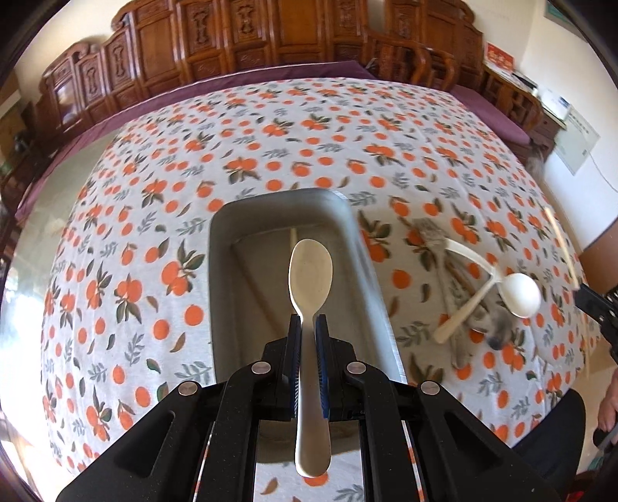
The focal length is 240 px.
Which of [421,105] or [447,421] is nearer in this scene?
[447,421]

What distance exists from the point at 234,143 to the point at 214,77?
926mm

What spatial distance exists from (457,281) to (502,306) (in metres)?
0.074

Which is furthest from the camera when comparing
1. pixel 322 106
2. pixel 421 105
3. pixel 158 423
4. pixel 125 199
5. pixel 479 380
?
pixel 421 105

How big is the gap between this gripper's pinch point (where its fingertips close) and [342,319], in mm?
84

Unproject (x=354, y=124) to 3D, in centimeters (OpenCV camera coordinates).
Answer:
(8.0, -24.0, 35.8)

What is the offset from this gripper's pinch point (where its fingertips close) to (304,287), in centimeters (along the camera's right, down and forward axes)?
(-0.2, -1.9, 2.1)

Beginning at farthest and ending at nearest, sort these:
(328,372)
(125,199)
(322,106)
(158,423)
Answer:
(322,106) > (125,199) > (328,372) > (158,423)

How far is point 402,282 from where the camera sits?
0.224m

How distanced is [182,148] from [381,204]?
33.8 centimetres

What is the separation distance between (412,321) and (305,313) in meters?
0.123

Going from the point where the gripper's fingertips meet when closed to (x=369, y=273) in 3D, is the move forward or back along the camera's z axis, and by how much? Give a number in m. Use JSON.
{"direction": "forward", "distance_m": 0.041}

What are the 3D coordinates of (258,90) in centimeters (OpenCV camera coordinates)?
(-11.9, -40.7, 44.3)

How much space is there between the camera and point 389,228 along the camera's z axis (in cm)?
25.4

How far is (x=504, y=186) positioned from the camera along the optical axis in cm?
30.8

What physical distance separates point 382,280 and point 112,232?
1.186ft

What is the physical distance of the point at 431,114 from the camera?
41.0 cm

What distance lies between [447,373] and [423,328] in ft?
0.174

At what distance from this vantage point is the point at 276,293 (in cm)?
21.8

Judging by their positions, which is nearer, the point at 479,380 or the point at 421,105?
the point at 479,380

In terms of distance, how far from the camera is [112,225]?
26.1 centimetres

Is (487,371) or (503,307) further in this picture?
(503,307)

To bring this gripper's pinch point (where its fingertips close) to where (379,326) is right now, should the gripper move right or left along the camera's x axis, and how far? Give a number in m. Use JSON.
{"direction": "right", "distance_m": 0.053}

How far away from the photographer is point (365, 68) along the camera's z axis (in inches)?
31.93

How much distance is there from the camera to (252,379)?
0.237ft

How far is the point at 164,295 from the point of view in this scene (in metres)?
0.215

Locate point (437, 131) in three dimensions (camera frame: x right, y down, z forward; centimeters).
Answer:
(25.8, -26.3, 37.1)
